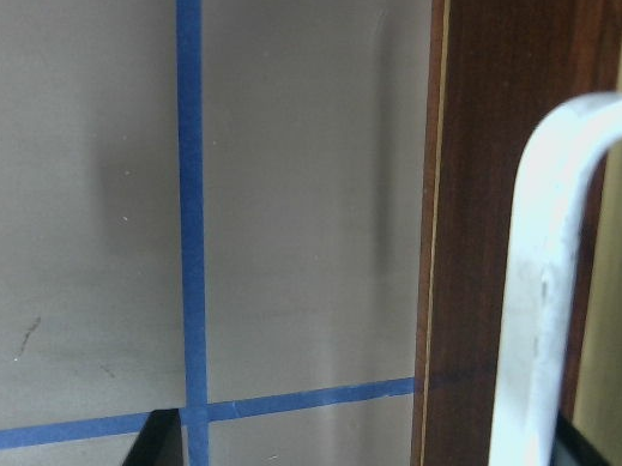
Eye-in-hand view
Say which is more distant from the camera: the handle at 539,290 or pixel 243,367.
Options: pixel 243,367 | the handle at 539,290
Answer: pixel 243,367
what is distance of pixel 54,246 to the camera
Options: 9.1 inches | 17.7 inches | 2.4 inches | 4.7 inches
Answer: 9.1 inches
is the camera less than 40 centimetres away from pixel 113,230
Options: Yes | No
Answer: Yes
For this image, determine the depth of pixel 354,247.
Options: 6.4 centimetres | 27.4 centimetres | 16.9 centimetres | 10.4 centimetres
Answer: 27.4 centimetres
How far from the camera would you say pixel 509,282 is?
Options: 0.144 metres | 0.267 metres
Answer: 0.144 metres
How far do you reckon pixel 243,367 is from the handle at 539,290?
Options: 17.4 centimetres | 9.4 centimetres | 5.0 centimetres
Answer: 17.4 centimetres
